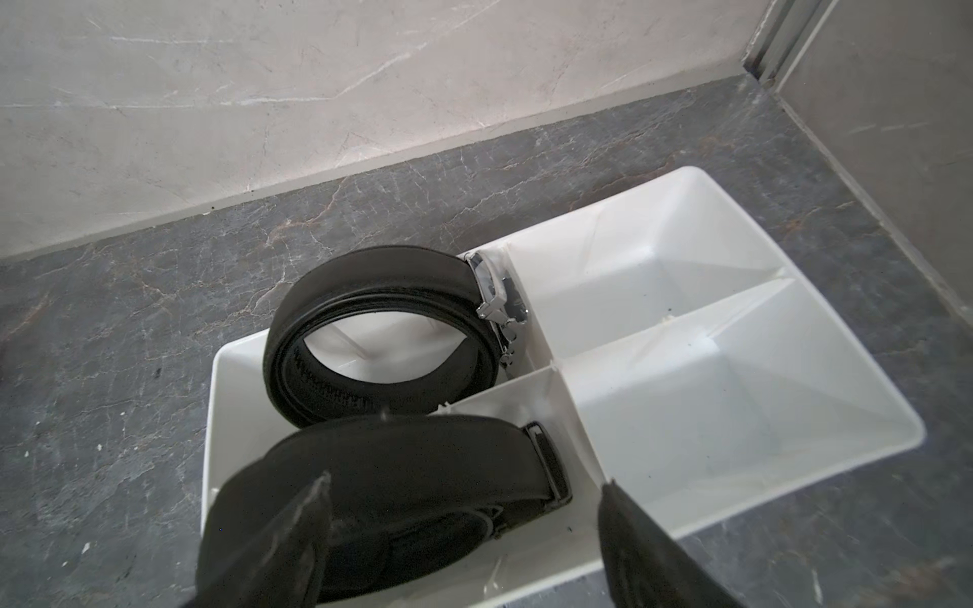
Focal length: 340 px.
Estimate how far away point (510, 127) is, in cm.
36.7
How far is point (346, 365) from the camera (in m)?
0.272
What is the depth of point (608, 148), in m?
0.334
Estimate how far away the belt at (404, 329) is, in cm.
17.5
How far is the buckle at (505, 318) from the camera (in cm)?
18.5
